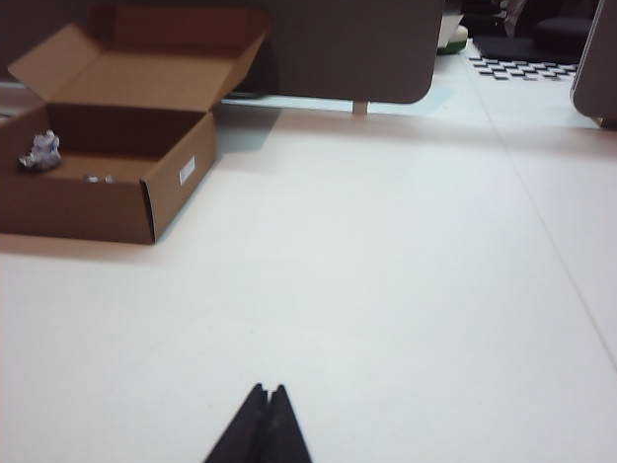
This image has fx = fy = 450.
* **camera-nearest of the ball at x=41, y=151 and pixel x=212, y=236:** pixel x=212, y=236
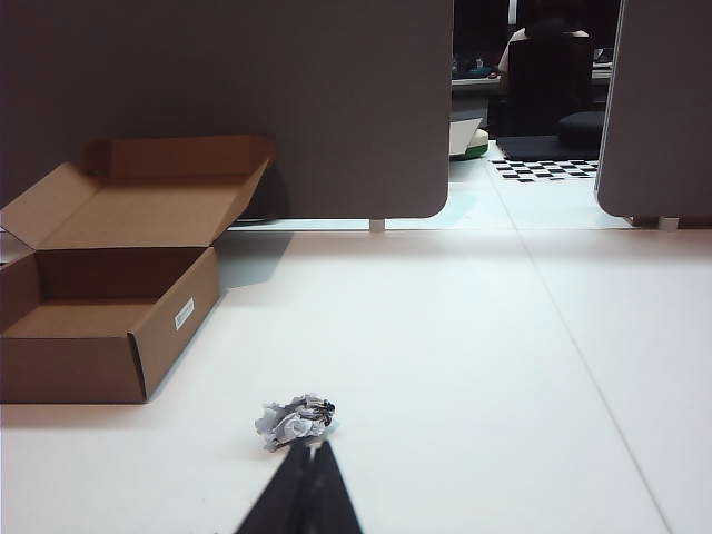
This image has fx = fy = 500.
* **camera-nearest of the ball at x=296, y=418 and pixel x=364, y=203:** ball at x=296, y=418
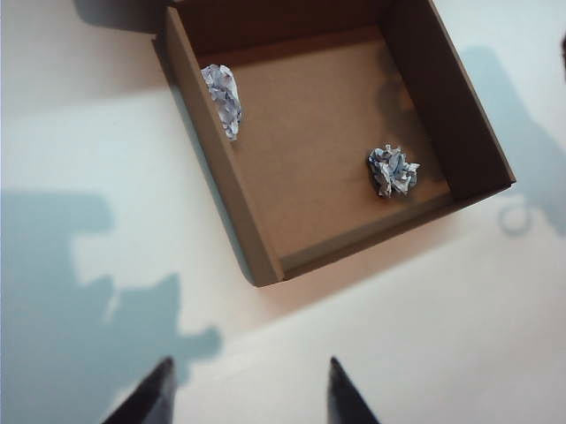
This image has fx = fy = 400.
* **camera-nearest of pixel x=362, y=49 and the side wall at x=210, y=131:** side wall at x=210, y=131
